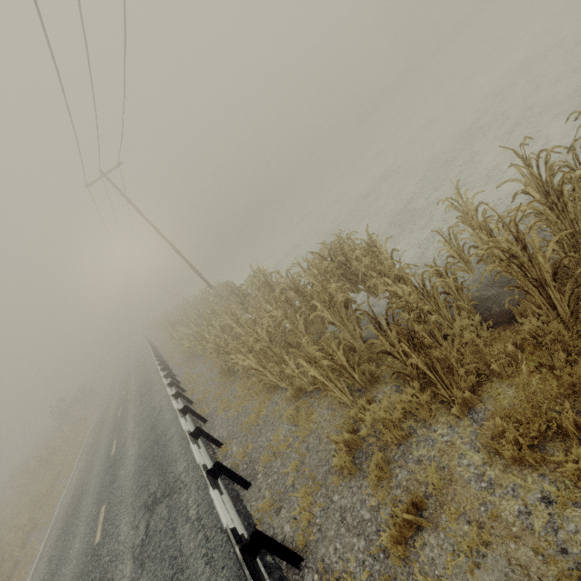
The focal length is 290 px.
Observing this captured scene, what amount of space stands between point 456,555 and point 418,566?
44 cm

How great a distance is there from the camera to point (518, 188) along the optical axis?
281 inches

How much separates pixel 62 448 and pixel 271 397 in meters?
28.8

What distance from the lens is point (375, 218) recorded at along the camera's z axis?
12.8m

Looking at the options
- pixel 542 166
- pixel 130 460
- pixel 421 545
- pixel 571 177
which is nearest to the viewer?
pixel 421 545

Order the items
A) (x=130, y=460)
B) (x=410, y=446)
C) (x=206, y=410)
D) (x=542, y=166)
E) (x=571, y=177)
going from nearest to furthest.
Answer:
(x=410, y=446)
(x=571, y=177)
(x=542, y=166)
(x=206, y=410)
(x=130, y=460)

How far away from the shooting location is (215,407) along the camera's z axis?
9.63 metres

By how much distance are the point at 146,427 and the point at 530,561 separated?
13605 mm

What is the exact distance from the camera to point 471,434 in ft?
12.1

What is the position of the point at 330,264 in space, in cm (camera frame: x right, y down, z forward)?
(110, -73, 805)

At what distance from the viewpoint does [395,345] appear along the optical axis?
4431 mm

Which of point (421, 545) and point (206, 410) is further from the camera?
point (206, 410)

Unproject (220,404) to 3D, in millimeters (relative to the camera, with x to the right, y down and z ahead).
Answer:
(-2320, 3756, 9618)

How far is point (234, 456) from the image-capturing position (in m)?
6.75

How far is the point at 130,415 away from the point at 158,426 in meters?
6.10

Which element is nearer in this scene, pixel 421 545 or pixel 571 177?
pixel 421 545

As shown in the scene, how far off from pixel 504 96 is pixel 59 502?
94.1 ft

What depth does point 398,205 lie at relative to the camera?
39.5 ft

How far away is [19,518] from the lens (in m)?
17.2

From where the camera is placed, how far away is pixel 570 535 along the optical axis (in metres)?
2.55
